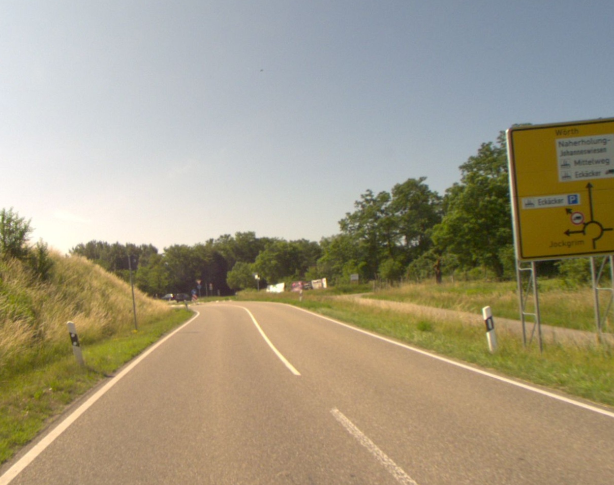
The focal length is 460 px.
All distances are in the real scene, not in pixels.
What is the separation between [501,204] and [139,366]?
51095 millimetres

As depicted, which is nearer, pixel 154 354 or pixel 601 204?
pixel 154 354

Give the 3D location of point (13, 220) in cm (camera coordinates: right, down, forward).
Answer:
(-1280, -105, 1804)

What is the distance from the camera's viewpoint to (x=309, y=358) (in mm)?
10462

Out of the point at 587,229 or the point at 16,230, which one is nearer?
the point at 587,229

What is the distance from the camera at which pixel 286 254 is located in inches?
3075

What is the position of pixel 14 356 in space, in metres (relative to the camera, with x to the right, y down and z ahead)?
(-5.77, 2.21, 7.92)

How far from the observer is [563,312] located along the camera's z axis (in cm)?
2308

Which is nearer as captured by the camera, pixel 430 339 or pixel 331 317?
pixel 430 339

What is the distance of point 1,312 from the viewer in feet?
34.6

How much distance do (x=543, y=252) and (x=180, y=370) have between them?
26.5 feet

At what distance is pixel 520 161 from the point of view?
11.4 metres

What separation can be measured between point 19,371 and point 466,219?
5183 centimetres

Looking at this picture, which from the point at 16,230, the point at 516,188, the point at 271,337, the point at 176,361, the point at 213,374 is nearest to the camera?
the point at 213,374

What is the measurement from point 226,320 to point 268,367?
13.7 metres

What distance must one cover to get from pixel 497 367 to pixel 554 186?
4580 millimetres

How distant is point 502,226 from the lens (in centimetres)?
5318

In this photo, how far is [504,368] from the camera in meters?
8.91

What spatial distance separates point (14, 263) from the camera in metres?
17.5

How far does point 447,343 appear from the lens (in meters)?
11.7

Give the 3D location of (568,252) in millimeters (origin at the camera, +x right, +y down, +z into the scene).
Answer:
(5278, 315, 11391)

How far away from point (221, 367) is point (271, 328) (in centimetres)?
838

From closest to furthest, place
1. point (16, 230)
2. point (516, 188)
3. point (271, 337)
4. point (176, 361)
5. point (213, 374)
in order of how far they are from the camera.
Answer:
point (213, 374), point (176, 361), point (516, 188), point (271, 337), point (16, 230)
